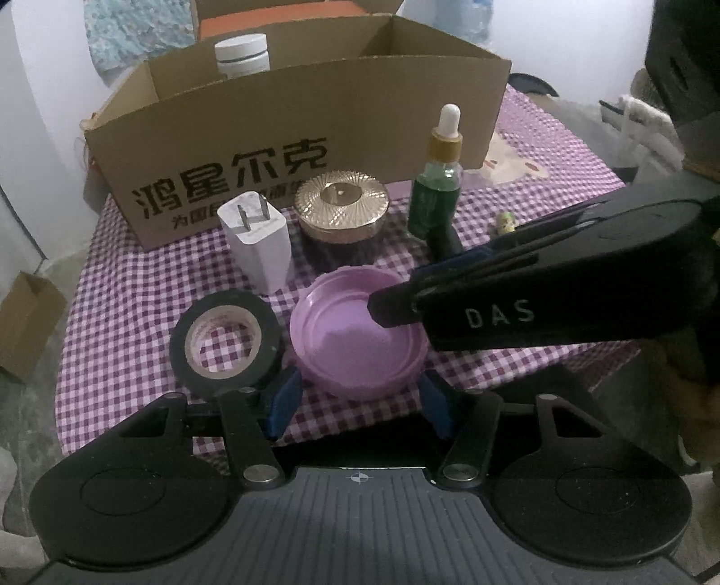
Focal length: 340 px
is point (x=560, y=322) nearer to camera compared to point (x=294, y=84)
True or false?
True.
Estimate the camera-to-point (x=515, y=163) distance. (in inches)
The distance between the lens and point (x=515, y=163) is 12 in.
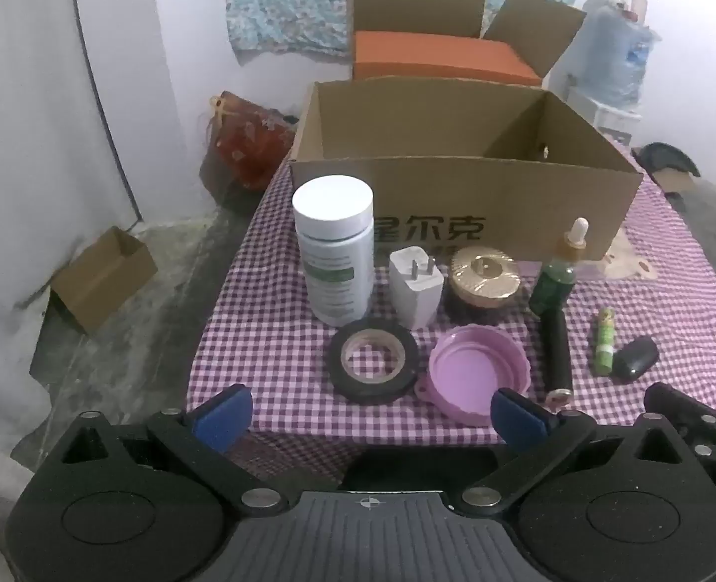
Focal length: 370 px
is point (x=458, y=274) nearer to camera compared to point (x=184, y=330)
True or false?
True.
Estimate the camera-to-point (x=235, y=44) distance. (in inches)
The distance between the lens and point (x=235, y=44) is 45 in.
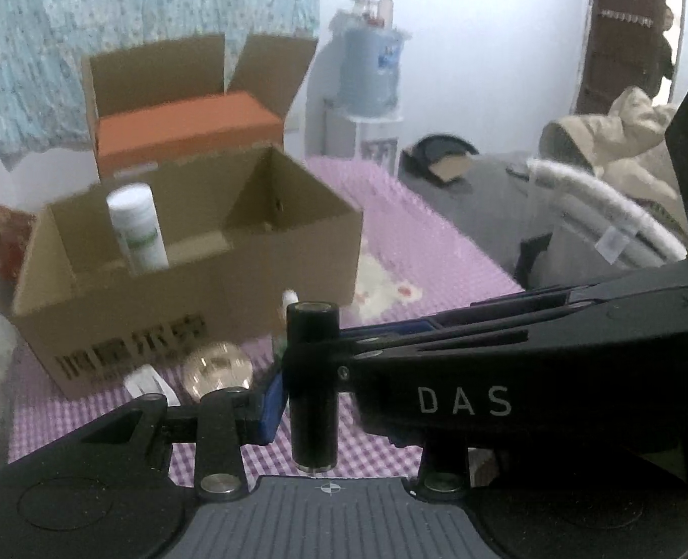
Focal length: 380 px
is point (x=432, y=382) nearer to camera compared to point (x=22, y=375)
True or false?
True.
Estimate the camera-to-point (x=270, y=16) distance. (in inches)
The distance between the lens and point (x=270, y=16) is 47 in.
